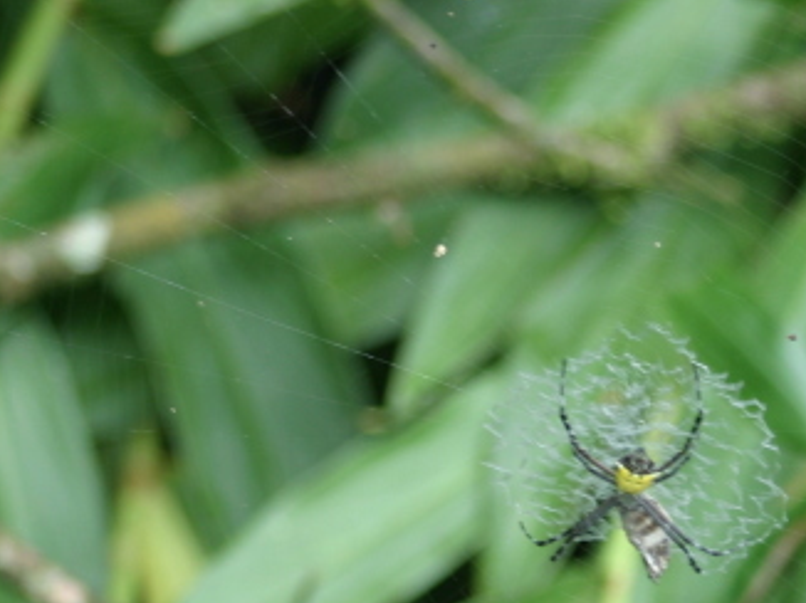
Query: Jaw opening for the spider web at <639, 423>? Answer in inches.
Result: Approximately 1.8 inches.
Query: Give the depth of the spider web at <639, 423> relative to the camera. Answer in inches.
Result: That's 15.1 inches.
